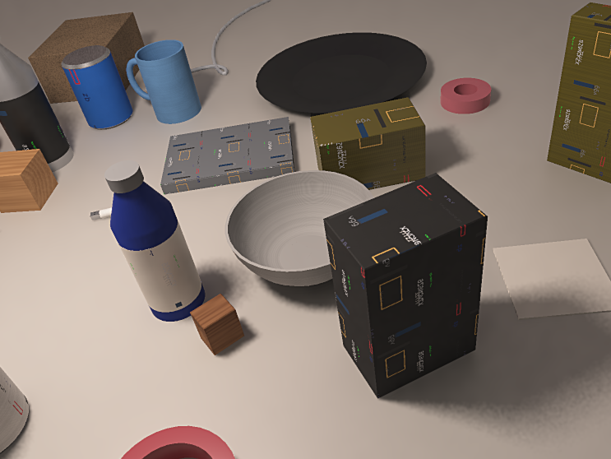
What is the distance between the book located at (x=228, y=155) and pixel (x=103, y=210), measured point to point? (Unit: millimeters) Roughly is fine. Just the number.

175

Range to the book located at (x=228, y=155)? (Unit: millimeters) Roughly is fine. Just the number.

754

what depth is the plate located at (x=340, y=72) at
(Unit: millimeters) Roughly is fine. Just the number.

913

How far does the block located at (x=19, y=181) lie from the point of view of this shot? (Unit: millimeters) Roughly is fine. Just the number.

718

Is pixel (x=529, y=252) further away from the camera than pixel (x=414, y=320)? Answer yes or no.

Yes.

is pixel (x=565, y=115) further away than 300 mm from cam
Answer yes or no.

Yes.

